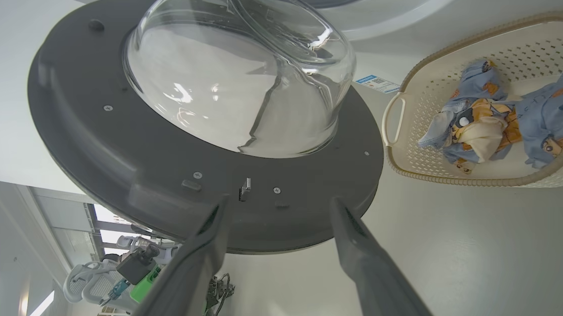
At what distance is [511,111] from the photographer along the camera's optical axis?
1.322 feet

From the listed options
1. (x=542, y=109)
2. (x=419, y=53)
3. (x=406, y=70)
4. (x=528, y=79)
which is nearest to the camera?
(x=542, y=109)

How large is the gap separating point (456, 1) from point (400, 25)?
0.093 metres

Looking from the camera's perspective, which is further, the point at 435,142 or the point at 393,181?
the point at 393,181

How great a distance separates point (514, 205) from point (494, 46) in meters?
0.259

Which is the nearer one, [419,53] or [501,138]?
[501,138]

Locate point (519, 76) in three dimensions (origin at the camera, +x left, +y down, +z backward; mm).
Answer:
(-400, -138, -417)

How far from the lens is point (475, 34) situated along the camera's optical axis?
407mm

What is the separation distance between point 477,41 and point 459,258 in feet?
1.259

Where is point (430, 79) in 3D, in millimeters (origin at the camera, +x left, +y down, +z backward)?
(-299, -158, -507)

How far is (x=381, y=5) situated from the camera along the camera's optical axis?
0.409 meters

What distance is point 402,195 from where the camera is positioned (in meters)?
0.612

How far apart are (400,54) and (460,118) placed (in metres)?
0.186

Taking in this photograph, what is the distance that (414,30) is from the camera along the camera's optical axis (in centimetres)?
44.5

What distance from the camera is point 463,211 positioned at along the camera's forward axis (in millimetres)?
475

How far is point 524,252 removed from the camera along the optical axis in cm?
37.7

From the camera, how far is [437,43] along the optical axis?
467 mm
